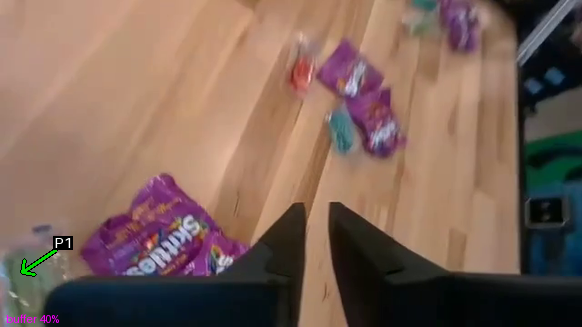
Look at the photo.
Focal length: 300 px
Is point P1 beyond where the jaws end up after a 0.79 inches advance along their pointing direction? Yes
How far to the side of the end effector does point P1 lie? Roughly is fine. Left: 7 inches
